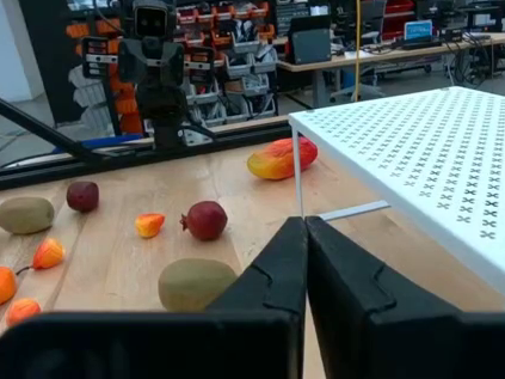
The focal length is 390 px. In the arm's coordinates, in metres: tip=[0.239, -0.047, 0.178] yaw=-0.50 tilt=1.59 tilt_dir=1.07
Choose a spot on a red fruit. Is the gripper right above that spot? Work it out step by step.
Red fruit: pixel (205, 221)
Where the gripper would land: (316, 372)
Offset right in the picture ≈ -0.097 m
Offset up in the picture ≈ 0.307 m
Picture right, in the arm's axes = (cos(yaw), sin(yaw)) = (cos(-0.50), sin(-0.50)) = (0.878, -0.479)
Picture up, in the arm's axes = (-sin(yaw), cos(yaw)) = (0.479, 0.878)
Move = offset right · picture right + offset up · picture up = -0.097 · (0.878, -0.479) + 0.307 · (0.479, 0.878) = (0.062, 0.316) m
New position = tip + move = (0.239, -0.047) + (0.062, 0.316) = (0.301, 0.269) m
Distance to move = √(0.062² + 0.316²) = 0.322 m
Lined up (within 0.02 m)? 0.322 ≥ 0.02, so no
